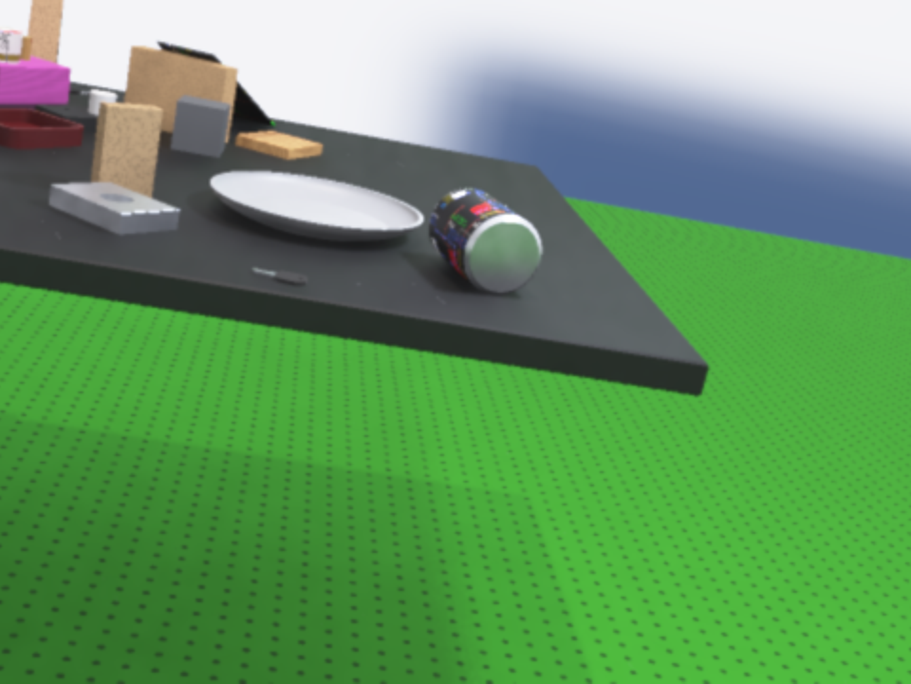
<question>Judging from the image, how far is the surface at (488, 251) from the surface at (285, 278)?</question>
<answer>18.8 cm</answer>
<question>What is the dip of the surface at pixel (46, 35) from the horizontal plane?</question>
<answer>61 deg</answer>
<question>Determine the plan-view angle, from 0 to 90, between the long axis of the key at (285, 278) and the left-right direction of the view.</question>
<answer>5 deg</answer>
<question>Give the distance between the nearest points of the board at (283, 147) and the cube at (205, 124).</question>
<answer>4.8 cm</answer>
